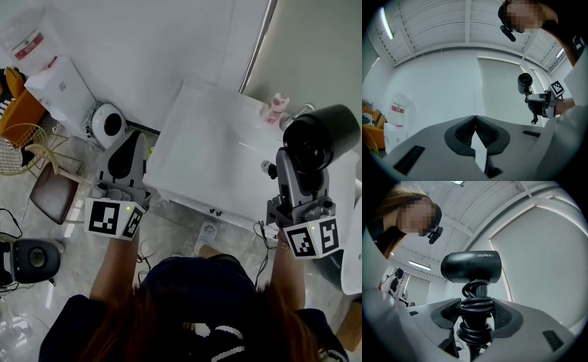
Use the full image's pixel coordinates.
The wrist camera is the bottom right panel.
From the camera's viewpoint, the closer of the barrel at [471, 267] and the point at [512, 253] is the barrel at [471, 267].
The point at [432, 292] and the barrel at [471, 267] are 5.06 m apart.
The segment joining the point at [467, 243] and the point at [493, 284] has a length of 1.53 m.
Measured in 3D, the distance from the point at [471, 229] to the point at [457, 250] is 0.98 m.
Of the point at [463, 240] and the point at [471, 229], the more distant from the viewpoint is the point at [463, 240].
